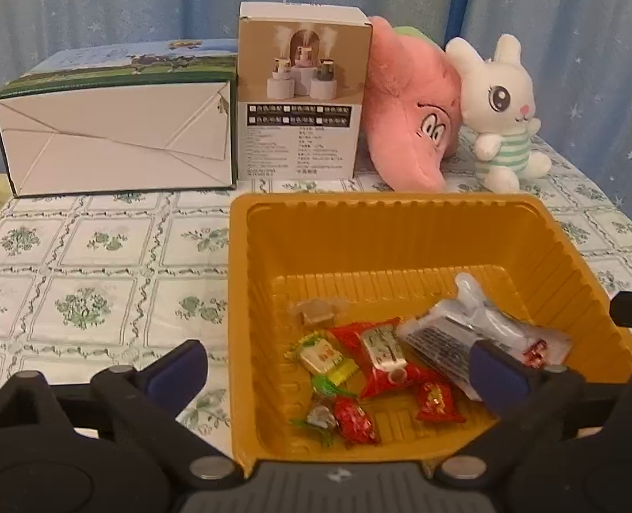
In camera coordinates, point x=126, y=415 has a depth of 7.5 cm.
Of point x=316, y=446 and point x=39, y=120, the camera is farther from point x=39, y=120.
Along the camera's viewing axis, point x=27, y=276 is 32.4 cm out.
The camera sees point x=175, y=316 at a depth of 31.4 cm.
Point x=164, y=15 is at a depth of 63.1 cm.
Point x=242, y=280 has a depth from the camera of 26.0 cm.
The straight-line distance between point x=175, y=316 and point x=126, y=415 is 24.9 cm.
